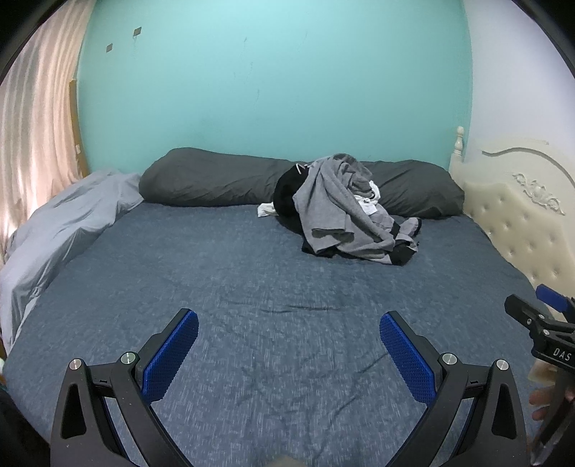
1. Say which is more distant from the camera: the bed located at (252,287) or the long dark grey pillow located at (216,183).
The long dark grey pillow is more distant.
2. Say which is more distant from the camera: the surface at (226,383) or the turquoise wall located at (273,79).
The turquoise wall located at (273,79) is more distant.
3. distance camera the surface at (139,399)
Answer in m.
About 0.045 m.
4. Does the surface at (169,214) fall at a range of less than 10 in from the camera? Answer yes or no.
no
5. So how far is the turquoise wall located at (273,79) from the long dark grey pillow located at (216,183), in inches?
26.1 in
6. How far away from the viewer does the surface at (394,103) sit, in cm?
Its depth is about 99.2 cm.
